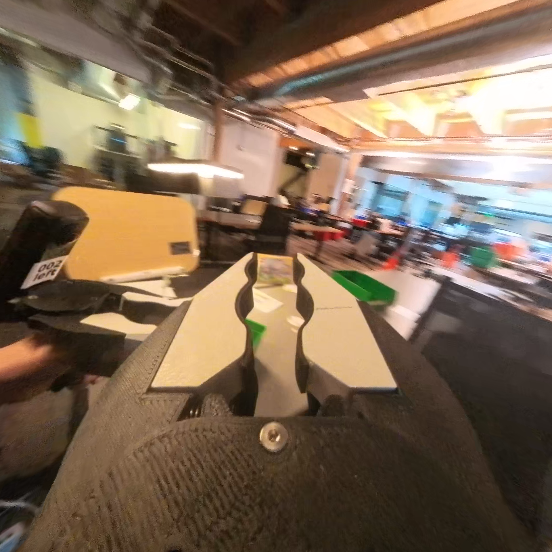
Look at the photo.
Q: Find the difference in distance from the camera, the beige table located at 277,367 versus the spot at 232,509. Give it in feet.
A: 2.0 ft
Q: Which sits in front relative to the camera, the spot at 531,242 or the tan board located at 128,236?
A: the tan board located at 128,236
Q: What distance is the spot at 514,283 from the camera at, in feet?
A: 11.1 ft
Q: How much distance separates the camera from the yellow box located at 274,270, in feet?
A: 3.8 ft
